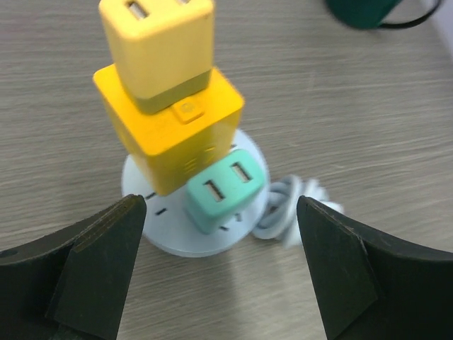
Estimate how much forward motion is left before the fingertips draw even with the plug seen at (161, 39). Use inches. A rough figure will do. roughly 1 inch
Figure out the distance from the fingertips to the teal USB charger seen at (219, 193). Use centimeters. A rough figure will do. roughly 1 centimeter
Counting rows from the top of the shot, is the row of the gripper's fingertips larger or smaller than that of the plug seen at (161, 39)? larger
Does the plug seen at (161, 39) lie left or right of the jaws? left
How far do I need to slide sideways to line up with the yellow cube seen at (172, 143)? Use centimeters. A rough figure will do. left: 2 centimeters
